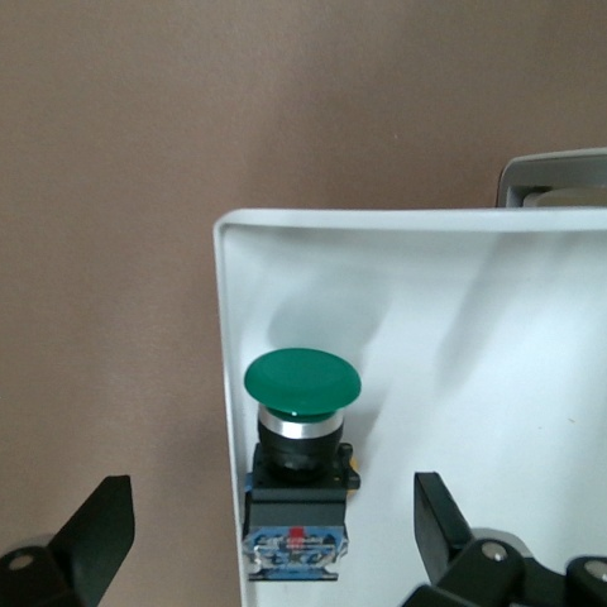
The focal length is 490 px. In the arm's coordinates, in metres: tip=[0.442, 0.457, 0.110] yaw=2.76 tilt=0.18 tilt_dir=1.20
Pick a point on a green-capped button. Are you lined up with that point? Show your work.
Green-capped button: at (299, 460)
Where the gripper would land: (273, 483)
Offset right in the image ≈ 0.009 m
Offset up in the image ≈ 0.012 m
Image right, in the arm's axes = (cos(yaw), sin(yaw)) = (cos(2.76), sin(2.76)) = (-0.928, 0.372)
Image up, in the arm's axes = (-sin(yaw), cos(yaw)) = (-0.372, -0.928)
Move = offset right * image right + offset up * image up = 0.009 * (-0.928, 0.372) + 0.012 * (-0.372, -0.928) = (-0.013, -0.008) m
Goal = tip + move = (0.442, 0.457) + (-0.013, -0.008) = (0.429, 0.449) m
Length of the move = sqrt((-0.013)^2 + (-0.008)^2) = 0.015 m
Lined up (within 0.02 m)? 0.015 < 0.02, so yes
